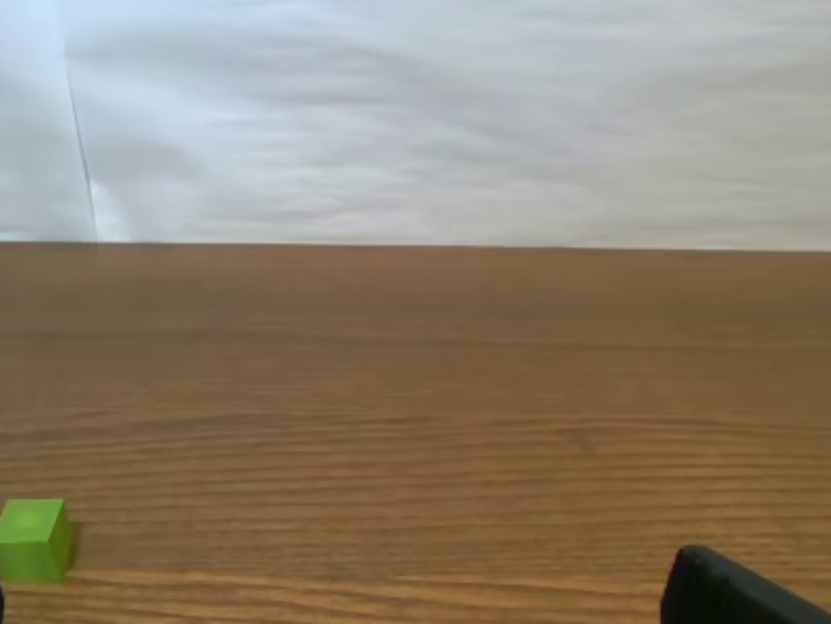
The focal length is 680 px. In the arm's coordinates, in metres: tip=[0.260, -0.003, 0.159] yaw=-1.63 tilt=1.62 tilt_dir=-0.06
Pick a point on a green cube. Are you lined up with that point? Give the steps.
Green cube: at (32, 539)
Spot straight below the gripper: below the image
Offset right in the image: about -0.138 m
Offset up in the image: about 0.133 m
Image right, in the arm's axes = (cos(yaw), sin(yaw)) = (cos(-1.63), sin(-1.63)) = (-0.059, -0.998)
Image up, in the arm's axes = (-sin(yaw), cos(yaw)) = (0.998, -0.059)
Move = offset right * image right + offset up * image up = -0.138 * (-0.059, -0.998) + 0.133 * (0.998, -0.059) = (0.141, 0.130) m
New position = tip + move = (0.260, -0.003) + (0.141, 0.130) = (0.401, 0.127) m
Length of the move = sqrt(0.141^2 + 0.130^2) = 0.192 m
Lined up (within 0.02 m)? 0.192 >= 0.02, so no
